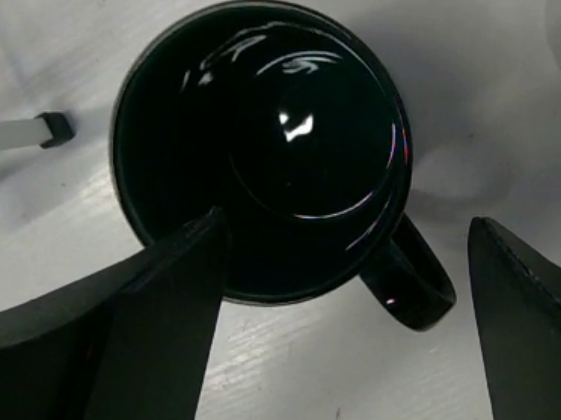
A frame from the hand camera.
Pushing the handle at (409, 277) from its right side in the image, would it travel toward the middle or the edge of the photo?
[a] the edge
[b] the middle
b

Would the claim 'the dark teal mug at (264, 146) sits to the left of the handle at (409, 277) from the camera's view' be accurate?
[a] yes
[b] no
a

